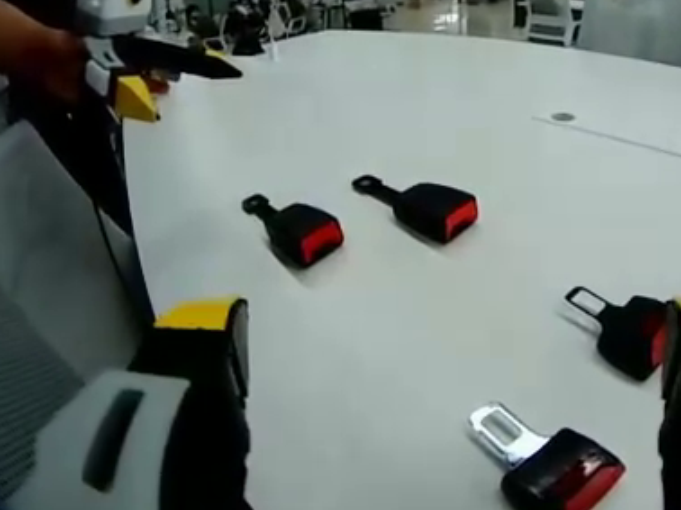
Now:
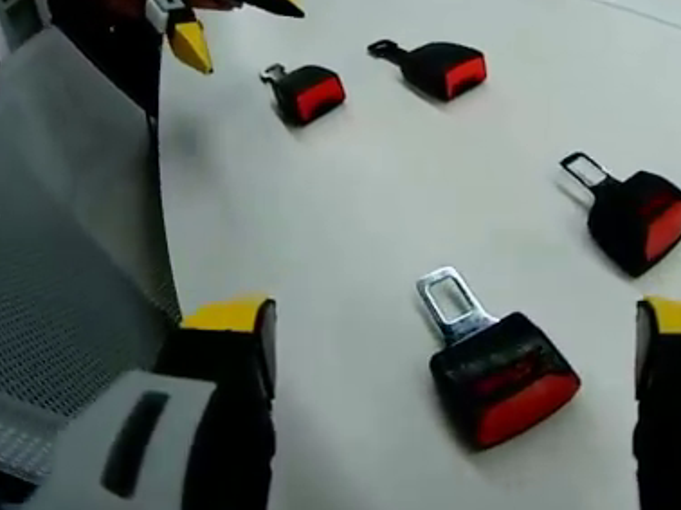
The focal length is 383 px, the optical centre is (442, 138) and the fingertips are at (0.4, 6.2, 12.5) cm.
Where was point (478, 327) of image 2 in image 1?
[533, 447]
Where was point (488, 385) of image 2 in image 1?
[559, 488]
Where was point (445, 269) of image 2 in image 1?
[492, 405]
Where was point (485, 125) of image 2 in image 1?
[485, 265]
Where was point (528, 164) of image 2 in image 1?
[534, 301]
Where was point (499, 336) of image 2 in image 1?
[557, 450]
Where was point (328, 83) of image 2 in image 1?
[328, 227]
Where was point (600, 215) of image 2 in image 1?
[607, 338]
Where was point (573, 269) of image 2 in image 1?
[593, 384]
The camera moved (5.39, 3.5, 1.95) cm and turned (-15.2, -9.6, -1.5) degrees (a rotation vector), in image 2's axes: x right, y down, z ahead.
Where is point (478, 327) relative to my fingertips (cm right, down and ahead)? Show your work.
In image 1: (533, 447)
Lens distortion: too large to triangulate
Depth ≈ 15.9 cm
Right of the camera ≈ 1.7 cm
Down from the camera ≈ 8.6 cm
From the fingertips = (right, down, depth) − fingertips = (1.7, 8.6, 15.9) − (0.4, 6.2, 12.5) = (1.3, 2.4, 3.4) cm
Between the fingers? no
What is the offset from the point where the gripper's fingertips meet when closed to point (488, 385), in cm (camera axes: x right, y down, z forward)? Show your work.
In image 1: (559, 488)
Lens distortion: too large to triangulate
Depth ≈ 11.7 cm
Right of the camera ≈ 1.7 cm
Down from the camera ≈ 8.9 cm
From the fingertips = (right, down, depth) − fingertips = (1.7, 8.9, 11.7) − (0.4, 6.2, 12.5) = (1.3, 2.7, -0.8) cm
Between the fingers? no
